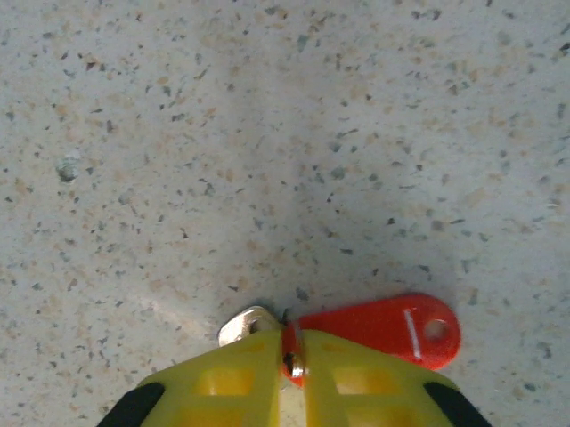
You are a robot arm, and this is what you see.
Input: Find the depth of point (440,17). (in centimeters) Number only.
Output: 9
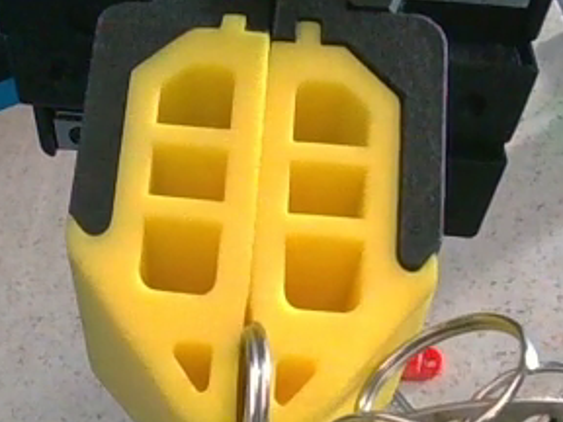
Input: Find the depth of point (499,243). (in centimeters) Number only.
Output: 47
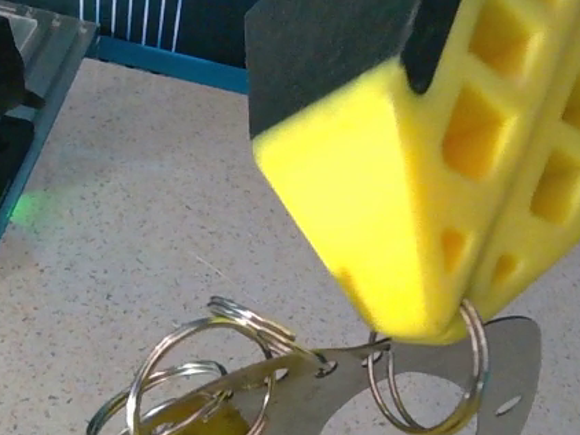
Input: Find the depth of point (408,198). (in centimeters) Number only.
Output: 7
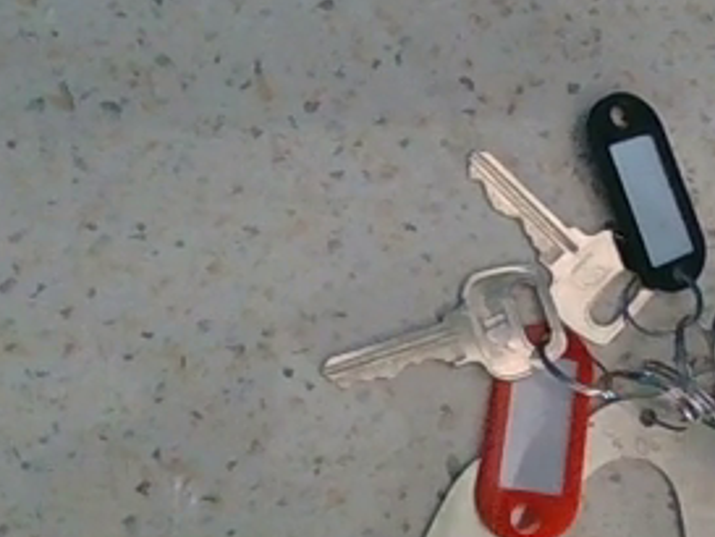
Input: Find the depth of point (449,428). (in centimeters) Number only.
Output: 22
